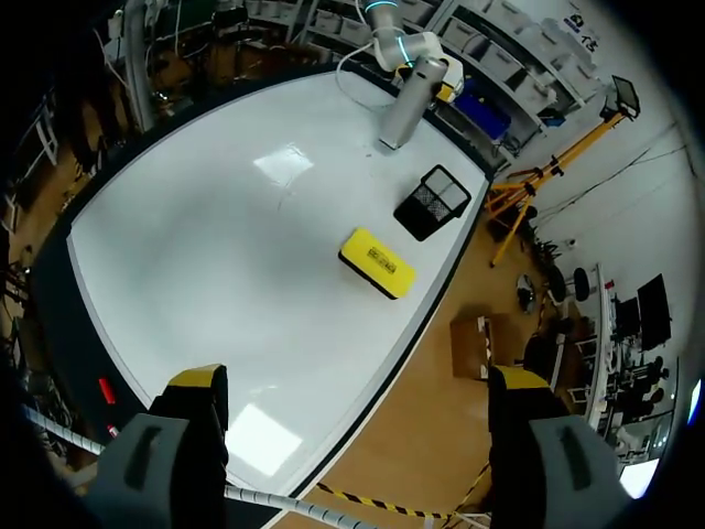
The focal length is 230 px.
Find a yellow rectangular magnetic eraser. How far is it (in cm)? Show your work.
Location: (364, 252)
Endpoints: (348, 240), (408, 289)
Size in pixels = sqrt((408 - 348)**2 + (289 - 240)**2) = 77 px
Physical size ~ 10.8 cm
Depth = focal length * physical size / size in pixels = 230 * 10.8 / 77 = 32.3 cm
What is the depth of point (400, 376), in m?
1.10
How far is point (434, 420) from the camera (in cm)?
106.7
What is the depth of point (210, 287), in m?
0.25
